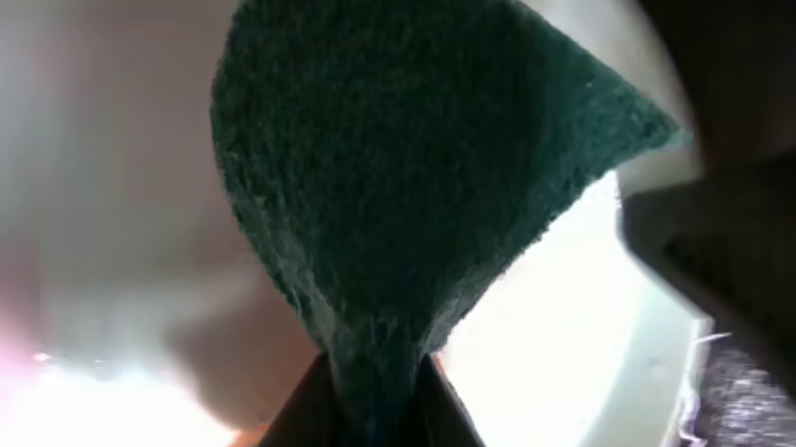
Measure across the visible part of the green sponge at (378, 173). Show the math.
Actual span ≈ 5.2 cm
Endpoints: (228, 40), (495, 277)
Span in the image = √((495 - 228)² + (277 - 40)²) = 357 px
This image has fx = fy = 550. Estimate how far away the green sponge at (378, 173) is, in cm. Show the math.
Distance = focal length · actual span / span in the image = 550 · 5.2 / 357 = 8.0 cm
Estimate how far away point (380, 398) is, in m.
0.073
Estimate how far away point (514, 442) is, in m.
0.142
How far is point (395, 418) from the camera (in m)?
0.075
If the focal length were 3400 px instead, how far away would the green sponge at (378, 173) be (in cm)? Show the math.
Distance = focal length · actual span / span in the image = 3400 · 5.2 / 357 = 49.5 cm
